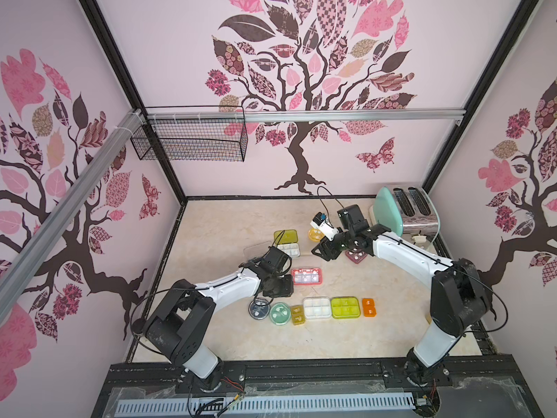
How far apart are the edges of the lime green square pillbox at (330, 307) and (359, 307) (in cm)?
10.2
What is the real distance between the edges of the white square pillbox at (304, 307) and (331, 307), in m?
0.096
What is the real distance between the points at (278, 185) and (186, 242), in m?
0.490
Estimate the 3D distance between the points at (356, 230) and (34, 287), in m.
0.769
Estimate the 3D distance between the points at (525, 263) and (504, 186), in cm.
24.4
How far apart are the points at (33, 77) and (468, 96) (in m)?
1.267
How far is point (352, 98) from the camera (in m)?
0.928
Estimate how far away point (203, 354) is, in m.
0.573
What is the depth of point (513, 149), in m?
0.771
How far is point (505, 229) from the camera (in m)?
0.802
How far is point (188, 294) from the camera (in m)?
0.495
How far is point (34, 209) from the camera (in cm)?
55.1
